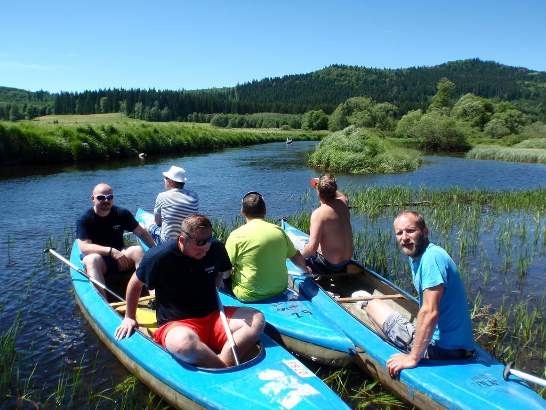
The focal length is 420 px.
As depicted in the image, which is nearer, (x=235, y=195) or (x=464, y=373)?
(x=464, y=373)

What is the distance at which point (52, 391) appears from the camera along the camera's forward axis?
4645mm

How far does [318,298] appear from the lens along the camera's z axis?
5.73 m

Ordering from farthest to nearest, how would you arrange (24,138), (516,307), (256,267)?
(24,138) → (516,307) → (256,267)

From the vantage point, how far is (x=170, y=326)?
4133mm

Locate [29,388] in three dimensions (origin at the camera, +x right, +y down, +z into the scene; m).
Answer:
(-2.68, 2.02, 4.64)

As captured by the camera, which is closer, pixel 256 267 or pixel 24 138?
pixel 256 267

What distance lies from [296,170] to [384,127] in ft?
171

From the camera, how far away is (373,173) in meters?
26.4

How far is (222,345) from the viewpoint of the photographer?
4289 millimetres

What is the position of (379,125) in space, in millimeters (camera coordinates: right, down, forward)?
(18477, -13753, 73312)

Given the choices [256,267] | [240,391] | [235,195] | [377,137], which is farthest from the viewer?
[377,137]

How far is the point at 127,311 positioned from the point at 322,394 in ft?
7.06

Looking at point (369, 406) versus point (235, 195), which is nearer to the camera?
point (369, 406)

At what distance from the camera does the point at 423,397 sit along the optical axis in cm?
389

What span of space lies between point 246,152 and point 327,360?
38618mm

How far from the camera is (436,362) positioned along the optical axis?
4.03m

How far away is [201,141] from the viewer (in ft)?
140

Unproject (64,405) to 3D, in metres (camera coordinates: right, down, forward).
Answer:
(-2.15, 2.08, 4.37)

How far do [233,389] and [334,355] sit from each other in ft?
5.28

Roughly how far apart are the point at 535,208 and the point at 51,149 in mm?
24136

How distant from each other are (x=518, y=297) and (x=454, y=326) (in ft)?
14.0

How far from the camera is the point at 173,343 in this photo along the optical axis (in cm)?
398
